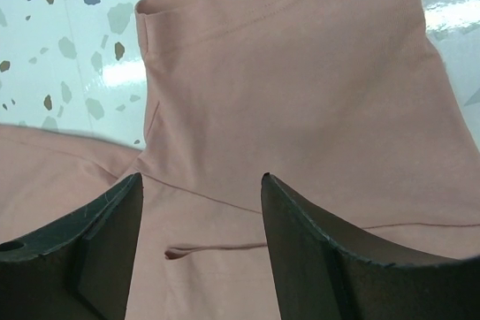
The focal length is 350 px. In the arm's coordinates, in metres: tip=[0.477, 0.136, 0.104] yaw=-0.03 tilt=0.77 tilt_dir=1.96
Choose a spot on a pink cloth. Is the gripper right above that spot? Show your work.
Pink cloth: pixel (294, 66)
Going straight down, the gripper lands at: (250, 145)
Error right in the image ≈ 0.025 m
Error up in the image ≈ 0.051 m
Image right, in the arm's axes = (cos(yaw), sin(yaw)) = (cos(-0.03), sin(-0.03)) = (1.000, -0.030)
Image up, in the arm's axes = (-sin(yaw), cos(yaw)) = (0.030, 1.000)
Move = error right × image right + error up × image up = 0.025 × (1.000, -0.030) + 0.051 × (0.030, 1.000) = (0.027, 0.050) m
New position = tip + move = (0.477, 0.136) + (0.027, 0.050) = (0.504, 0.186) m
Length of the move = √(0.027² + 0.050²) = 0.057 m
Lined up (within 0.02 m)? 0.057 ≥ 0.02, so no
